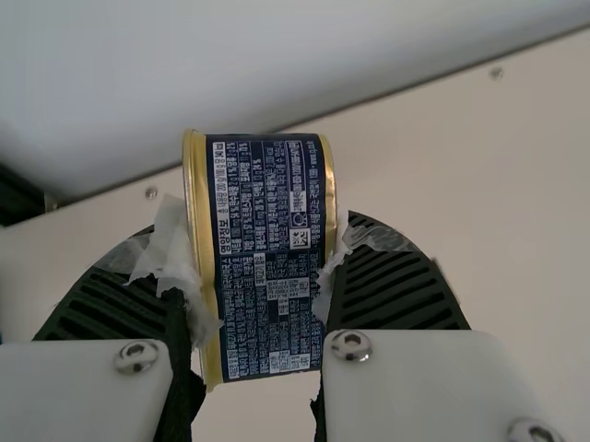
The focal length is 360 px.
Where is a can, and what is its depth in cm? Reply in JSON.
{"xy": [261, 191], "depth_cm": 10.7}
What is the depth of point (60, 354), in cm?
6.7
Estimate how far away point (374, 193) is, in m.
0.382
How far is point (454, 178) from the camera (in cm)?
38.6
